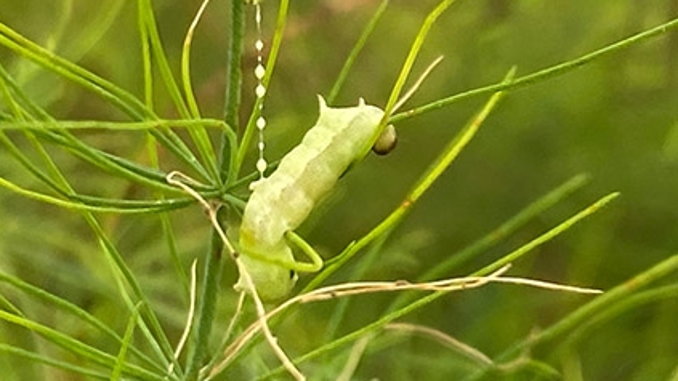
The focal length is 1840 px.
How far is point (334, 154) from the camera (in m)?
0.170
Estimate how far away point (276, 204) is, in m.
0.169
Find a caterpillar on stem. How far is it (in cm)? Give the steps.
Location: (303, 194)
Opposite edges: (239, 290), (364, 101)
Apparent span = √((364 - 239)² + (290 - 101)²) = 227 px
Real span ≈ 2.1 cm
Depth = focal length · real span / apparent span = 1840 · 2.1 / 227 = 17.0 cm
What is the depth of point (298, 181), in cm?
17.0
